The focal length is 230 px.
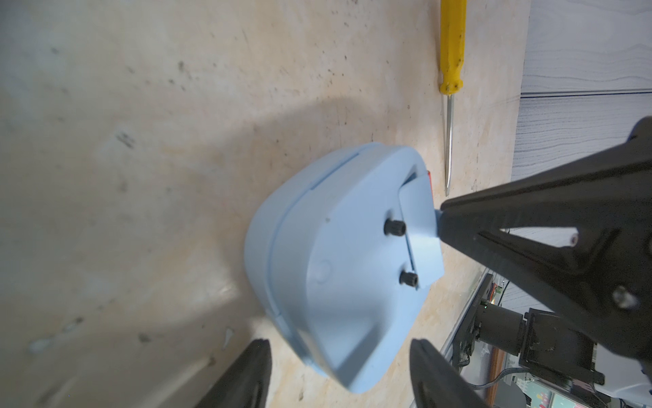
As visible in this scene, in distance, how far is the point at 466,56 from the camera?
228 millimetres

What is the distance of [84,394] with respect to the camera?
0.199 ft

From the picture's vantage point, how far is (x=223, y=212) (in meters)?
0.080

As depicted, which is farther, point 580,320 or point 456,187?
point 456,187

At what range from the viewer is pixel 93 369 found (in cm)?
6.2

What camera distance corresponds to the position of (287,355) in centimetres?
11.2

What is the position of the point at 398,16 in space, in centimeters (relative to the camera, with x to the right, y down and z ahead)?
(4.0, -11.2, 13.7)

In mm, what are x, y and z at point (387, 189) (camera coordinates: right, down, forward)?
(21, -9, 86)

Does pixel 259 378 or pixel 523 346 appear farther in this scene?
pixel 523 346

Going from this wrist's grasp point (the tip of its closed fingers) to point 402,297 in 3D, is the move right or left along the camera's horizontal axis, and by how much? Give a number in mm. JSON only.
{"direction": "right", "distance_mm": 31}

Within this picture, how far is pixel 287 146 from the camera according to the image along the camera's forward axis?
95 millimetres

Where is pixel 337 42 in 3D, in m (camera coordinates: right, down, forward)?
(0.002, -0.075, 0.106)

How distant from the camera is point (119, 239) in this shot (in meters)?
0.062

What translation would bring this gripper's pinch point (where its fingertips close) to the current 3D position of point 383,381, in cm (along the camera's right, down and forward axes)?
(4.3, 8.2, 9.8)

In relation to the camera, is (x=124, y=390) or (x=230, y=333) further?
(x=230, y=333)

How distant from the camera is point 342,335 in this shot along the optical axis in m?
0.077

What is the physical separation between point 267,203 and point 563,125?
670mm

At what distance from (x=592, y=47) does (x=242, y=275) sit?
69.0 centimetres

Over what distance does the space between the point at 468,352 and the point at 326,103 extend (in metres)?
0.409

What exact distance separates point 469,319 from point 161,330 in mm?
410

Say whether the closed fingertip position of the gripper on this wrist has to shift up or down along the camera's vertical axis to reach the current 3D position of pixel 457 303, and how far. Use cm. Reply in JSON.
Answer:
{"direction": "down", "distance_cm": 7.2}

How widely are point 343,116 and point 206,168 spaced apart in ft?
0.233

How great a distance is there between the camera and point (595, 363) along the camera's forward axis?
0.278 meters

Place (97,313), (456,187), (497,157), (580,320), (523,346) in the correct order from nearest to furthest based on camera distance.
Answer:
1. (97,313)
2. (580,320)
3. (456,187)
4. (523,346)
5. (497,157)

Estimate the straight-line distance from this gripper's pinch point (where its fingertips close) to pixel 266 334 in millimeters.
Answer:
30

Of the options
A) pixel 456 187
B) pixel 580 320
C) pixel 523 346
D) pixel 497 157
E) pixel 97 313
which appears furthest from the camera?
pixel 497 157

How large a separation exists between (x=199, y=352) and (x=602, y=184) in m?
0.146
